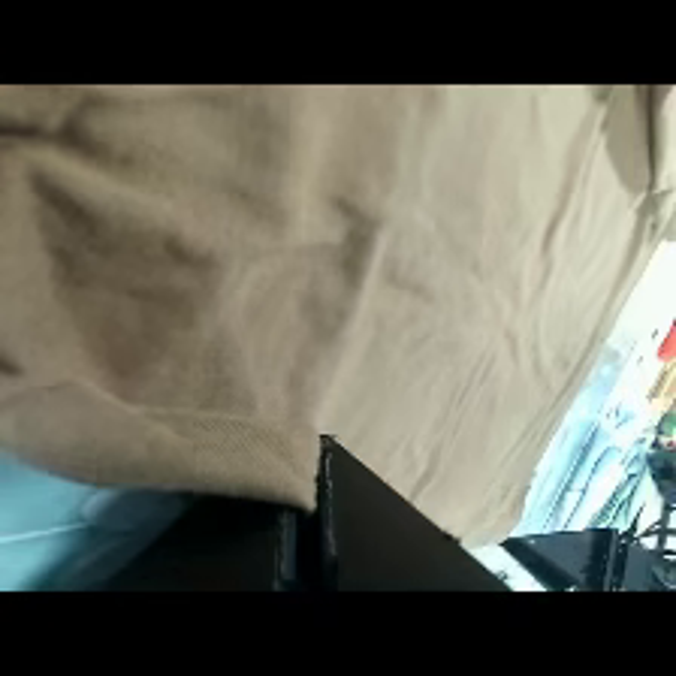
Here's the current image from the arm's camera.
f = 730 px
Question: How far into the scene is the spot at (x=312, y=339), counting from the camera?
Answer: around 9.1 in

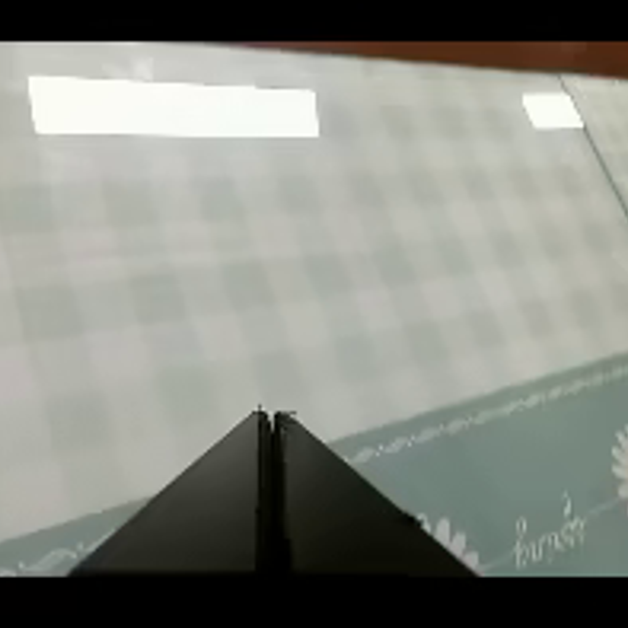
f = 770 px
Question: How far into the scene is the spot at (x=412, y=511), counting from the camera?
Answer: around 23.1 in

